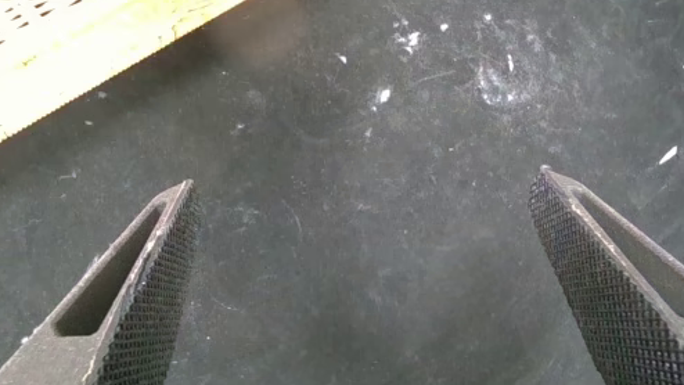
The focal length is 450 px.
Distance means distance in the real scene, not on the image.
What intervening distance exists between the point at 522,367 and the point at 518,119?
17.1 cm

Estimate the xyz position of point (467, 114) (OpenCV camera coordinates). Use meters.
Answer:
(0.086, -0.054, 0.311)

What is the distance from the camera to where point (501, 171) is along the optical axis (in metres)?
0.31

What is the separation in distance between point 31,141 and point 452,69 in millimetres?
263

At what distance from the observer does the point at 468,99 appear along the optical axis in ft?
1.03

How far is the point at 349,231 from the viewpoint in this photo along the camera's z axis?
0.922 ft

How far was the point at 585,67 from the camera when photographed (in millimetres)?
341

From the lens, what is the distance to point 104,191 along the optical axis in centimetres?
24.7

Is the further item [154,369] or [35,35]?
[35,35]

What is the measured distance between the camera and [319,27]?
29.1 cm

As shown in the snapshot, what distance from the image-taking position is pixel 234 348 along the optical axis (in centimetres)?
25.6

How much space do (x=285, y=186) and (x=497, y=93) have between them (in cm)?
16.5

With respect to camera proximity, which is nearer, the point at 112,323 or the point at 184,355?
the point at 112,323

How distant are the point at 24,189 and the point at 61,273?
50 mm

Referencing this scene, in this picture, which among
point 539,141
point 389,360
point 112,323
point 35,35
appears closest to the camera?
point 112,323

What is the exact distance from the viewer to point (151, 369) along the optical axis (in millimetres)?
87

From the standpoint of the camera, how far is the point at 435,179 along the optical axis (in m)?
0.30

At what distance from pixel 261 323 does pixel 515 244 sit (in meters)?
0.18

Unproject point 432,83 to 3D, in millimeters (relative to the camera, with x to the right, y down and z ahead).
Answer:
(61, -73, 307)

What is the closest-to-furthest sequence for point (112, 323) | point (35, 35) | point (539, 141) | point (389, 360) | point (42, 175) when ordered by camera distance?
point (112, 323) → point (35, 35) → point (42, 175) → point (389, 360) → point (539, 141)

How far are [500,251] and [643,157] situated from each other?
5.70 inches

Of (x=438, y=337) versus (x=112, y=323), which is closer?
(x=112, y=323)

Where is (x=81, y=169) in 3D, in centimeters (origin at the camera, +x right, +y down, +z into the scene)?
(-14.6, -1.3, 24.6)
